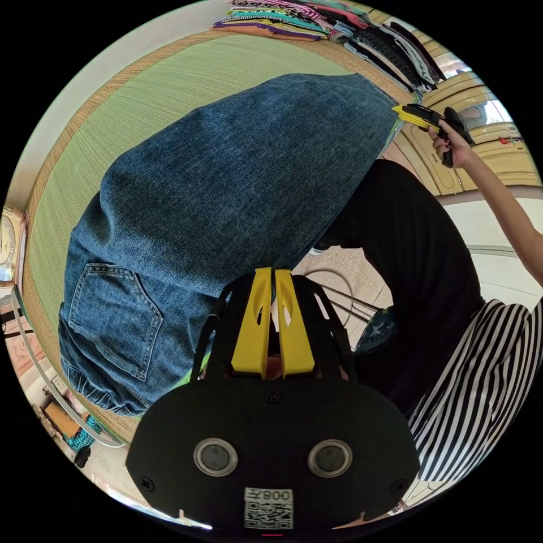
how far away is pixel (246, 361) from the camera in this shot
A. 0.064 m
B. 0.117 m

A.

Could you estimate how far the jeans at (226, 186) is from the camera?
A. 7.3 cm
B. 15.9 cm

B.

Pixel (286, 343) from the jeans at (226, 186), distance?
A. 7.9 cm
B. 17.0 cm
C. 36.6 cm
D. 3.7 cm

B.

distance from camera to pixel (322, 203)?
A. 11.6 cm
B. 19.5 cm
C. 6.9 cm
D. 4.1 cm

B.

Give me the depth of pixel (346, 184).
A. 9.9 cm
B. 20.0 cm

B.

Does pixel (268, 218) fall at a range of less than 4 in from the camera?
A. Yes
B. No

B.

